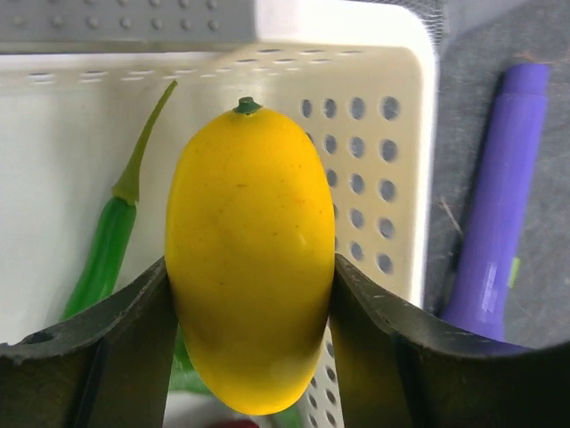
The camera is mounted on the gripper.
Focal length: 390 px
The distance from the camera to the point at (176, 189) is 11.1 cm.
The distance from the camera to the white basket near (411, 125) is 13.2 cm.
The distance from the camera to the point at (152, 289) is 10.4 cm.
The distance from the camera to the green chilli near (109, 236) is 15.2 cm.
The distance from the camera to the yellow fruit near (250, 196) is 10.4 cm.
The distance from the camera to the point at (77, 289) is 14.9 cm.
